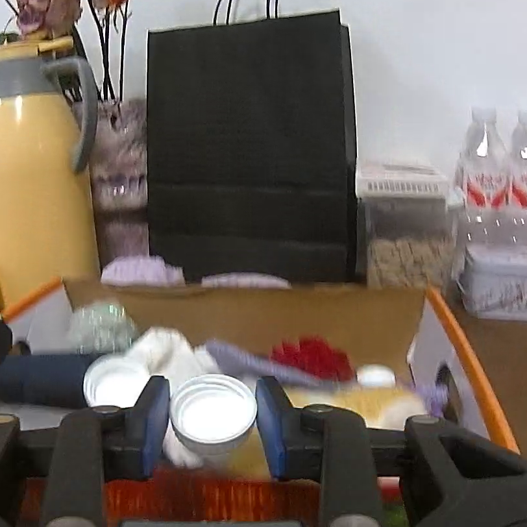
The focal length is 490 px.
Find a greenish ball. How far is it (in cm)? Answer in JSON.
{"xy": [102, 325], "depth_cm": 38.3}
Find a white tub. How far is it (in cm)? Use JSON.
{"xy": [508, 283], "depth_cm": 44.2}
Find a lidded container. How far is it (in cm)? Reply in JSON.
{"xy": [405, 224], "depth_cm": 48.4}
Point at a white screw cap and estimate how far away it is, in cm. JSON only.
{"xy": [213, 413], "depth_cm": 13.1}
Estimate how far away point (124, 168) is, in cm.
60.3
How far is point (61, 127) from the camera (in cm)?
49.3
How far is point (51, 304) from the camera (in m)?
0.405
